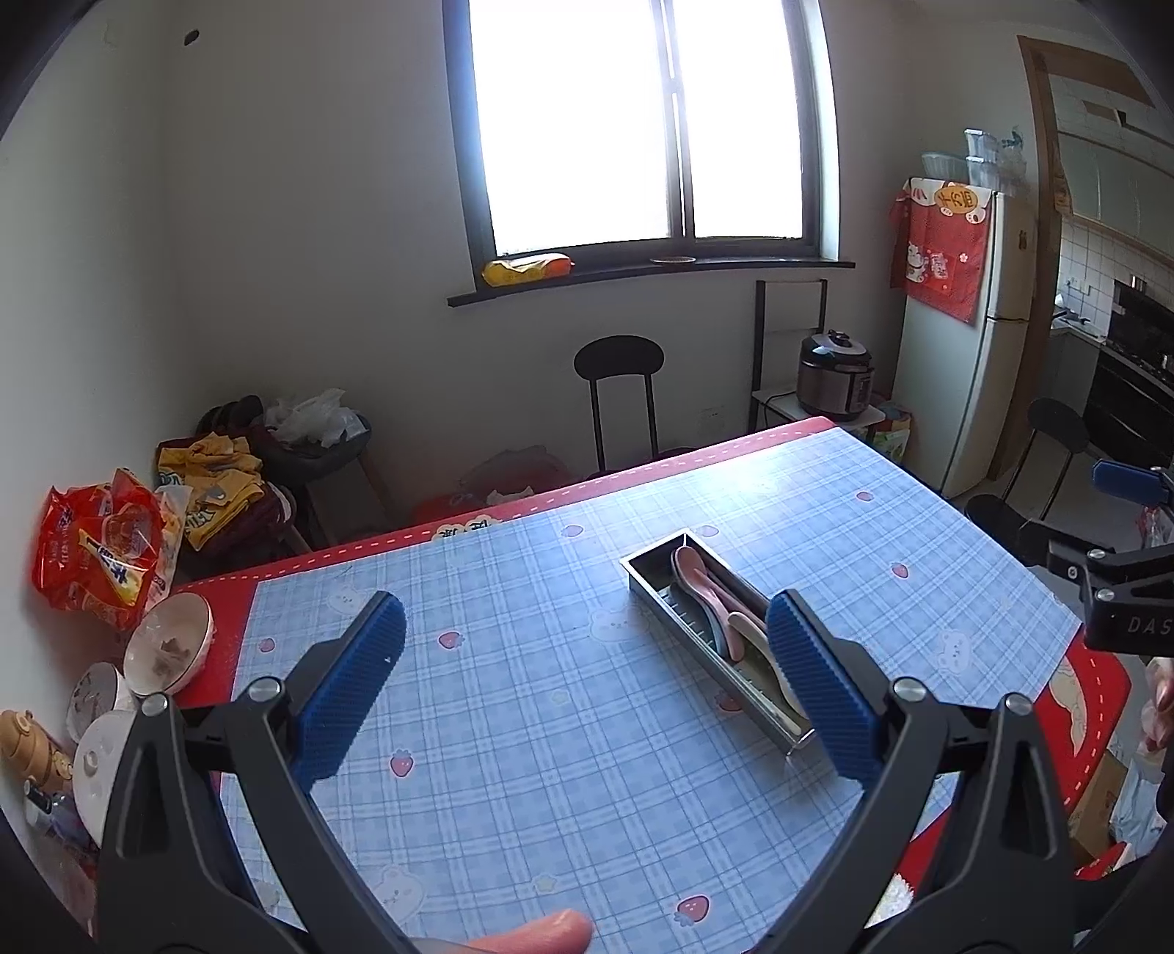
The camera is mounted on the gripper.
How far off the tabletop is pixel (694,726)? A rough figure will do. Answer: approximately 0mm
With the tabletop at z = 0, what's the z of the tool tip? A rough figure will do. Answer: approximately 305mm
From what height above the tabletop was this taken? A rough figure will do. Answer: approximately 406mm
